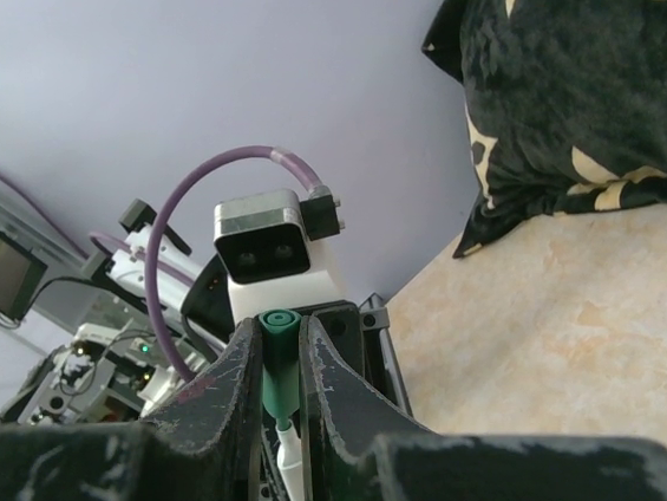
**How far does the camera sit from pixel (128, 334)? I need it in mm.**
around 921 millimeters

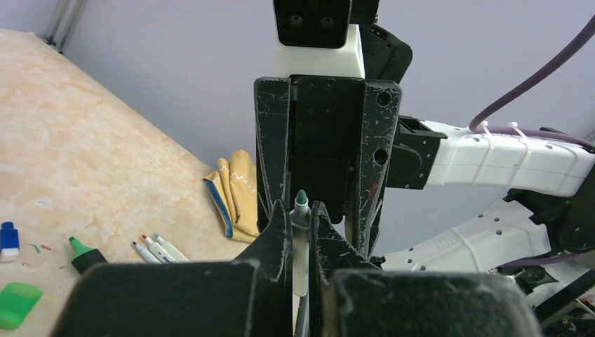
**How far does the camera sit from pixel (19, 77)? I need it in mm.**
around 474 millimeters

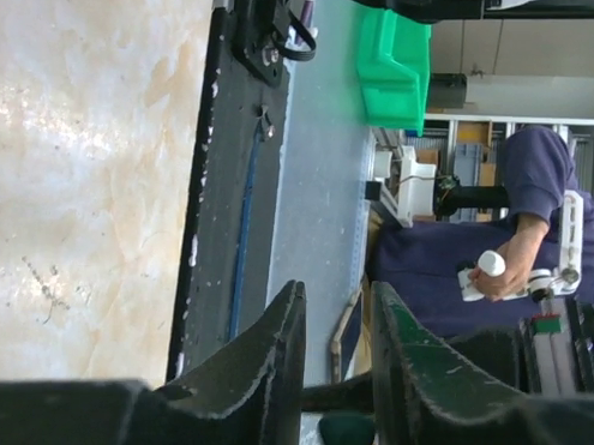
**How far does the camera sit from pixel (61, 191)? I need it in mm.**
around 199 millimeters

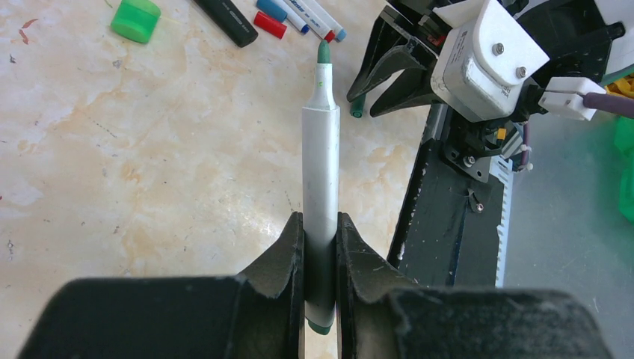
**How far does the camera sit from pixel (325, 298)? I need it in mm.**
around 118 millimeters

